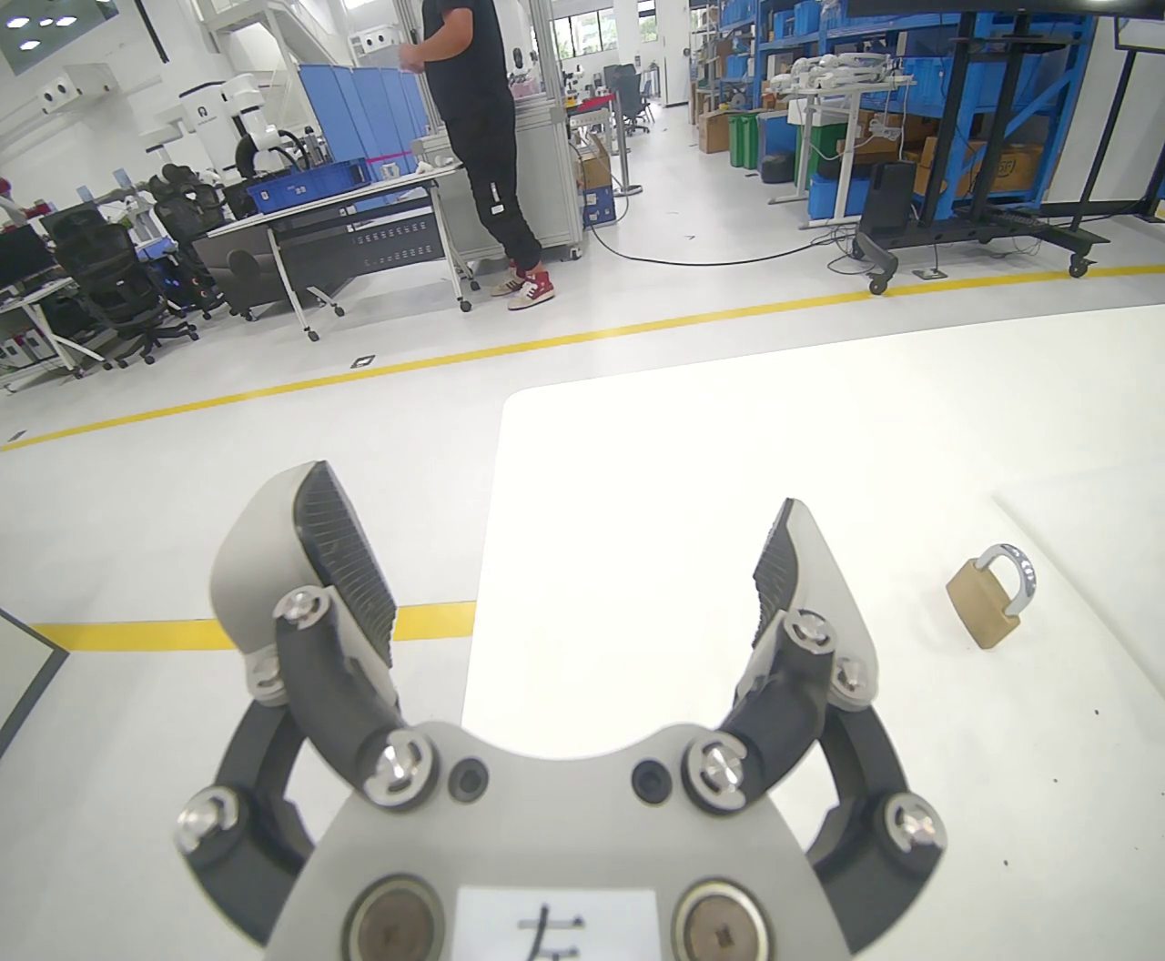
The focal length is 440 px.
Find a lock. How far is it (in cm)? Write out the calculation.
Pixel: (991, 597)
Opposite edges: (975, 558), (1017, 626)
Size in the image = √((1017 - 975)² + (626 - 558)²) = 80 px
True size ≈ 4.3 cm
Depth = focal length · true size / size in the image = 440 · 4.3 / 80 = 23.6 cm
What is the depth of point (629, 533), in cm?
35.2
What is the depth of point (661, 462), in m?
0.401
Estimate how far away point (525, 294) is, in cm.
252.7
